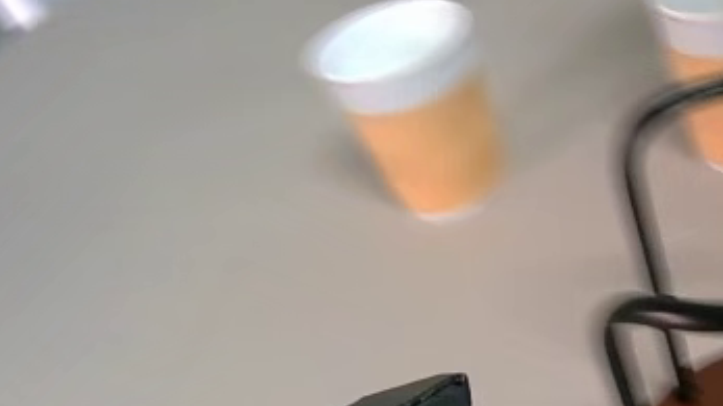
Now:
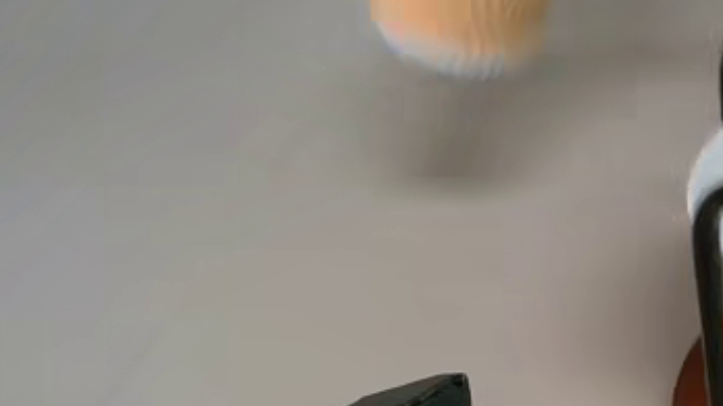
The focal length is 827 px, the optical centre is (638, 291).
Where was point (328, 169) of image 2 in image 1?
[269, 287]
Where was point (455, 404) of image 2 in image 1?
on the gripper
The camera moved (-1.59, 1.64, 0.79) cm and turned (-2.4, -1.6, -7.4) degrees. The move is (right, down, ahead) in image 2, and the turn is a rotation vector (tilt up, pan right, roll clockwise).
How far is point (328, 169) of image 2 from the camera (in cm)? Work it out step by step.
In image 1: (269, 287)
Lens distortion: small
Without the rotation = (269, 287) rotated by (2.4, 1.6, 7.4) degrees = (301, 207)
Disparity in y = 207 - 169 = 38 px
Pixels from centre = 207 - 291 = -84 px
Depth = (focal length * move down - pixels from centre * move ahead) / disparity = (827 * 1.64 - (-84) * 0.79) / 38 = (1356.28 - (-66.36)) / 38 = 1422.64 / 38 = 37.4 cm
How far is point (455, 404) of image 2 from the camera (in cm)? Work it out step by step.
In image 1: it moves with the camera, so can't triangulate
Depth by eye ≈ 9.9 cm
